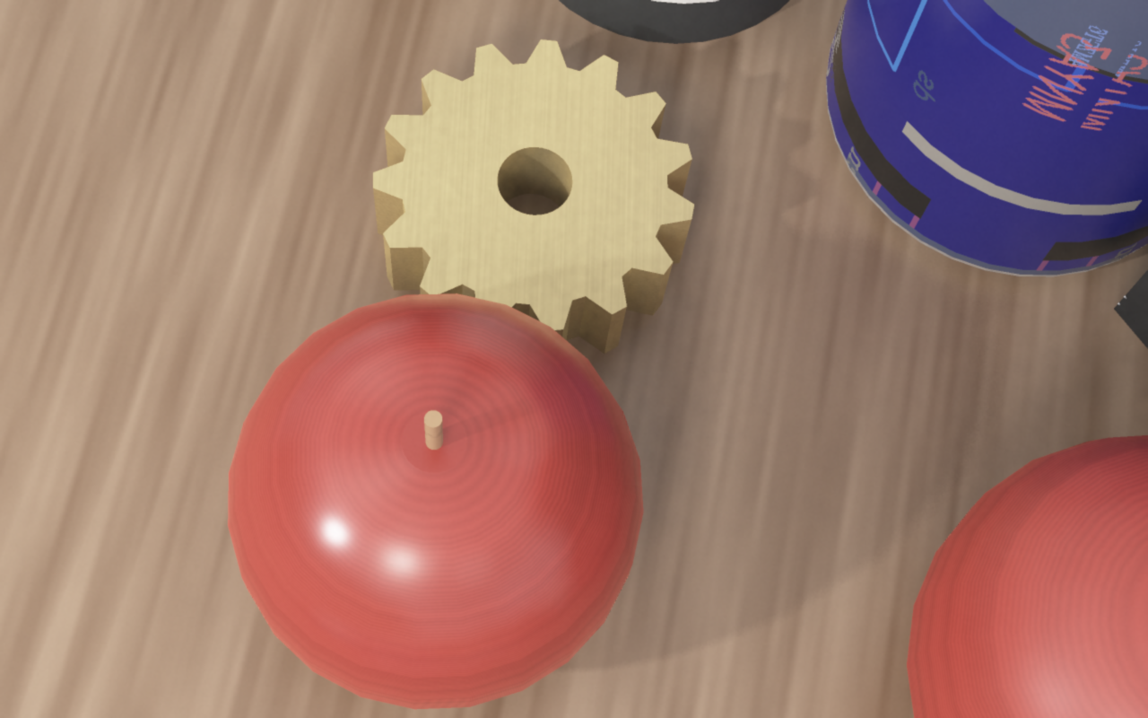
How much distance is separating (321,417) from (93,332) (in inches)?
3.17

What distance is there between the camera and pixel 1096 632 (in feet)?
0.847

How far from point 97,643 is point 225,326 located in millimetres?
61

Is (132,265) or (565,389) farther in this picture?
(132,265)

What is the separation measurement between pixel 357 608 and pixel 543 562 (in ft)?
0.090

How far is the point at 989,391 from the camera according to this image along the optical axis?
339 mm

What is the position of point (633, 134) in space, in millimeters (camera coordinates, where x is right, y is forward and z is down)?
(11, 332, -40)

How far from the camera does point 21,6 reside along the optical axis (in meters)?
0.355

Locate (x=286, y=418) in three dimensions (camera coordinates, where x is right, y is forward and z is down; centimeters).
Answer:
(-4.2, 27.5, 0.9)

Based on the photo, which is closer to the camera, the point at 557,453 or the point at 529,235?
the point at 557,453

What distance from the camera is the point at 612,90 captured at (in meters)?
0.334

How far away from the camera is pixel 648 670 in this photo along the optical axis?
31.8cm

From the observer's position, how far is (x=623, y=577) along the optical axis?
28.7 cm

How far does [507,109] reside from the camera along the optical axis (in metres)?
0.332

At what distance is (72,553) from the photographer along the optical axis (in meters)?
0.319

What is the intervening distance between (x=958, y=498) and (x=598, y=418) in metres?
0.084

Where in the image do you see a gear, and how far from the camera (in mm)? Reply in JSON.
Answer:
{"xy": [550, 157], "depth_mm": 332}

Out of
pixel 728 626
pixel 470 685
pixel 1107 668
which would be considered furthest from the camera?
pixel 728 626
